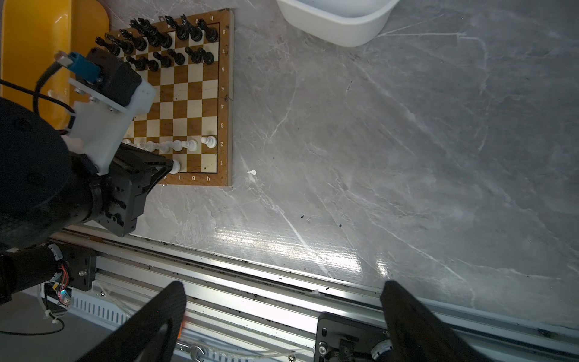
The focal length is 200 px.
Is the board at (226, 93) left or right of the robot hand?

left

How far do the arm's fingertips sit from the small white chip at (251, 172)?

Around 0.22 m to the small white chip at (251, 172).

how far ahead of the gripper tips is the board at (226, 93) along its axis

Estimated 0.25 m.

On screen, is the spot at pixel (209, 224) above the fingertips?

Yes.

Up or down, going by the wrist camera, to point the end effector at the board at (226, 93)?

Head up to aim at the board at (226, 93).

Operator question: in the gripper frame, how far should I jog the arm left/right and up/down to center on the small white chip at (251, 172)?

The alignment correction needed for the small white chip at (251, 172) in the tool frame is 0.04 m left and 0.04 m down.

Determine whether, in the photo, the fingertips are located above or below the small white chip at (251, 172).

The fingertips appear below the small white chip at (251, 172) in the photo.

